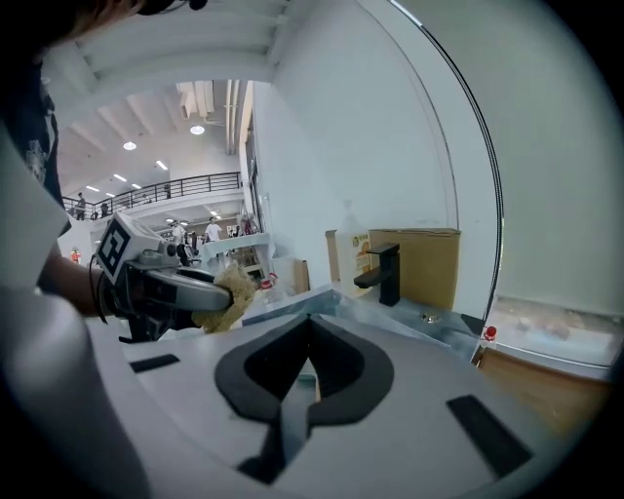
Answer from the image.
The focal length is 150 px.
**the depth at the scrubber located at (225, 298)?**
It's about 5.4 in away.

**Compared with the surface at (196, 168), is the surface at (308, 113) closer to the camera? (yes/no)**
Yes.

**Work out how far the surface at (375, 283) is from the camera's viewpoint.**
I'd say 12.6 in.

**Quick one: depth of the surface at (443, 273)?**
About 12.0 in from the camera.

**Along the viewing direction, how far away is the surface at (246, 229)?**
The surface at (246, 229) sits about 166.1 in away.

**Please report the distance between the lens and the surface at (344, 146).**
22.5 in or so.

